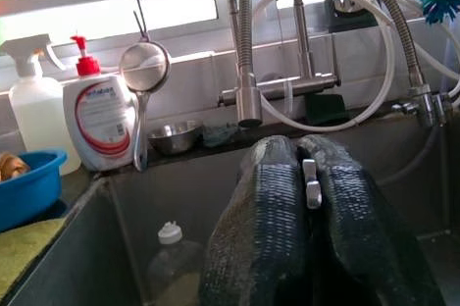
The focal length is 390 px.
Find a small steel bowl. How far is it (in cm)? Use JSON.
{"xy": [173, 138], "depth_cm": 56.9}
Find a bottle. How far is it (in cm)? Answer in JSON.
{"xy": [35, 97], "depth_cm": 54.5}
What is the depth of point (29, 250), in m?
0.351
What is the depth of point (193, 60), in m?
0.610
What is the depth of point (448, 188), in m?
0.622
